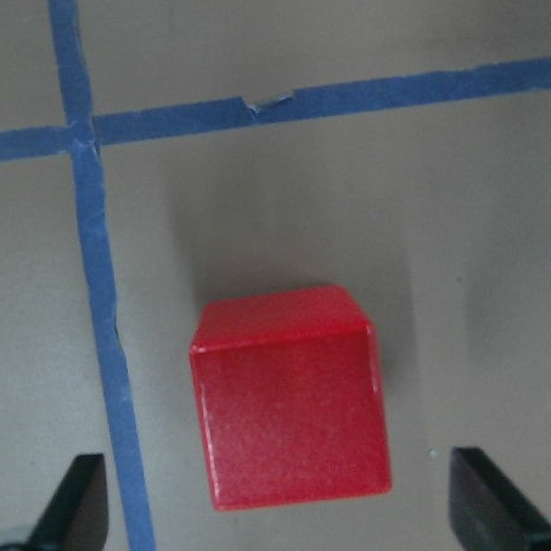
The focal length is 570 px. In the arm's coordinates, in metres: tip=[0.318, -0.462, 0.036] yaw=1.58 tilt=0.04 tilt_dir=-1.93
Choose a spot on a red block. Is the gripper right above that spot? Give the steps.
Red block: pixel (287, 374)
Where the gripper would land: (274, 462)
Gap right in the picture ≈ 0.004 m
Gap up in the picture ≈ 0.029 m
Picture right, in the arm's axes = (cos(yaw), sin(yaw)) = (cos(1.58), sin(1.58)) = (-0.009, 1.000)
Picture up, in the arm's axes = (-sin(yaw), cos(yaw)) = (-1.000, -0.009)
Move = gap right * picture right + gap up * picture up = 0.004 * (-0.009, 1.000) + 0.029 * (-1.000, -0.009) = (-0.029, 0.004) m
Target = tip + move = (0.318, -0.462) + (-0.029, 0.004) = (0.289, -0.458) m
Length of the move = sqrt((-0.029)^2 + 0.004^2) = 0.029 m
Lined up (within 0.02 m)? 0.029 >= 0.02, so no
